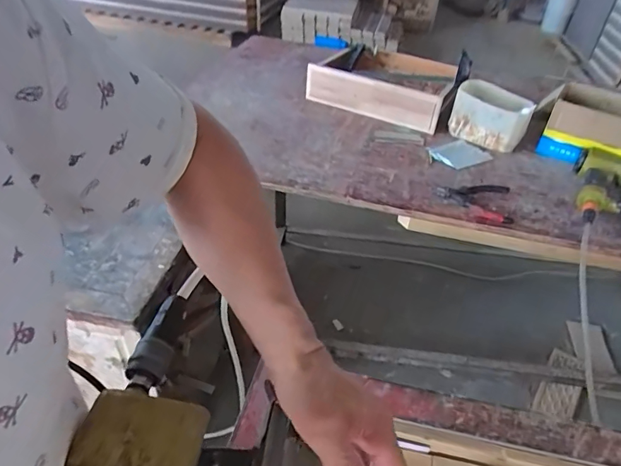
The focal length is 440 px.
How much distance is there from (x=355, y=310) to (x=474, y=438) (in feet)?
5.06

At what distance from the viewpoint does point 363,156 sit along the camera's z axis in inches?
40.11

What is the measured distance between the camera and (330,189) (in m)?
0.91

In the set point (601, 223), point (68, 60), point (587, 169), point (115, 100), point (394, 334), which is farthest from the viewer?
point (394, 334)

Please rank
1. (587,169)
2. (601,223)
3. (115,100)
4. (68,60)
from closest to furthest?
(68,60) → (115,100) → (601,223) → (587,169)

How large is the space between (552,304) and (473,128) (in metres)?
1.00

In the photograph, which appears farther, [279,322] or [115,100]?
[279,322]

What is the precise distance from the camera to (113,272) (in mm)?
895

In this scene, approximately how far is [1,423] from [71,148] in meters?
0.14

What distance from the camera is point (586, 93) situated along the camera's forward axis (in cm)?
103.4

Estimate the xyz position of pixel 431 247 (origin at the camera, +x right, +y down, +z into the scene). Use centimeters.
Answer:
(53.2, 6.2, 192.3)

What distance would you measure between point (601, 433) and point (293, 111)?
39.08 inches

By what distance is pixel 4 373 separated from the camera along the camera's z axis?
202 millimetres

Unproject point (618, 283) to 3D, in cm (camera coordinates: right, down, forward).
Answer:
(131.1, 21.6, 182.9)

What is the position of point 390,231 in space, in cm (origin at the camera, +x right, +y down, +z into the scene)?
(36.8, -0.8, 200.3)

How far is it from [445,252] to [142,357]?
1.73 metres

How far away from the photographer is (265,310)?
34.2cm

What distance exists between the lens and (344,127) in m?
1.09

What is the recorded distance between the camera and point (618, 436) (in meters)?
0.48

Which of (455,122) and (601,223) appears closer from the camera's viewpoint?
(601,223)

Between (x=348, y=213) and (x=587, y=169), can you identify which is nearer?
(x=587, y=169)

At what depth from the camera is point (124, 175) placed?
303mm

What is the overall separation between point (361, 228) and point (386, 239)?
121 millimetres
